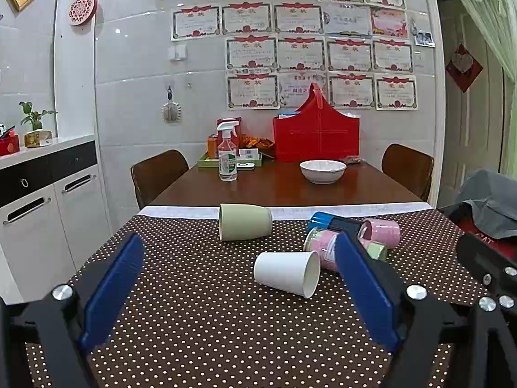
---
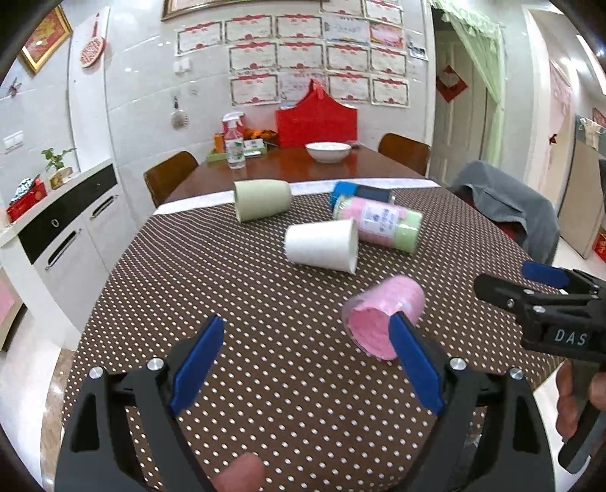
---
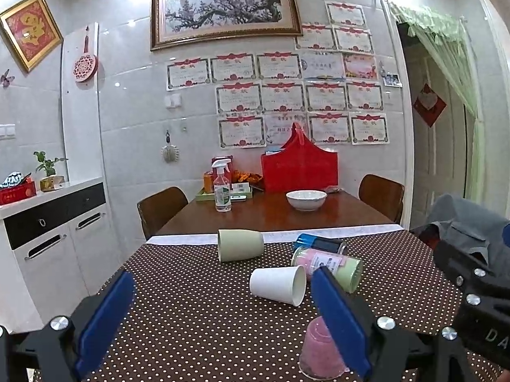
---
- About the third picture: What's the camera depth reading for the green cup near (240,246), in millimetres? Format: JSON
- {"value_mm": 586}
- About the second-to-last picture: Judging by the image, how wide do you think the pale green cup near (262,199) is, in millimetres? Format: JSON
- {"value_mm": 73}
